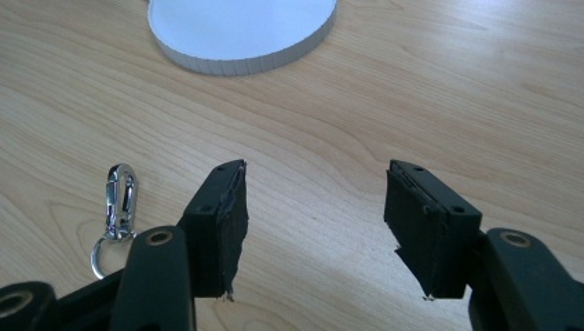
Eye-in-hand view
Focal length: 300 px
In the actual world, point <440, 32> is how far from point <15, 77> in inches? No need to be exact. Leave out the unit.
14
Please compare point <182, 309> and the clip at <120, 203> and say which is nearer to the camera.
point <182, 309>
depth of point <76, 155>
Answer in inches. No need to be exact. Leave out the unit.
8
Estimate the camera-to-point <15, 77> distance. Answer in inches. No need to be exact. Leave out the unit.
10
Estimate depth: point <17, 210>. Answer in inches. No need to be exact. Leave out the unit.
7
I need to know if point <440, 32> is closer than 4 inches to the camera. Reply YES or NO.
NO
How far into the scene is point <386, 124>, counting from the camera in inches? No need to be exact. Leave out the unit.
8
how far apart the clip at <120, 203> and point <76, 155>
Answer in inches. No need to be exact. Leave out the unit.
3
